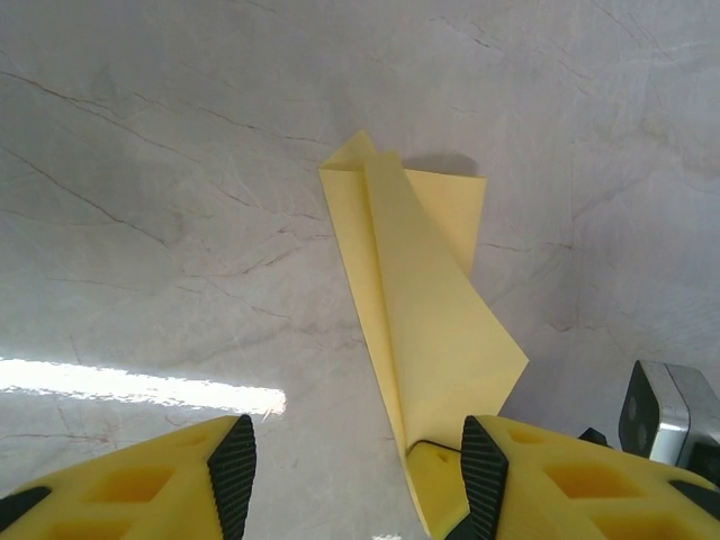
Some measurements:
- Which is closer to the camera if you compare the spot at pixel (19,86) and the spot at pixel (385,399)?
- The spot at pixel (19,86).
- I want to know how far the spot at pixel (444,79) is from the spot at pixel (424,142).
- 2.5 centimeters.
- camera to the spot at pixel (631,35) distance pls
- 22.2 centimeters.
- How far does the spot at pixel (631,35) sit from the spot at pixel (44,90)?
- 25.8 centimeters.
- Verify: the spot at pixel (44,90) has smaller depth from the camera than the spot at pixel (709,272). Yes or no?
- Yes.
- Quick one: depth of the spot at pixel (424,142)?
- 17.5 centimeters.
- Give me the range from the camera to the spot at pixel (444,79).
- 17.1 centimeters.
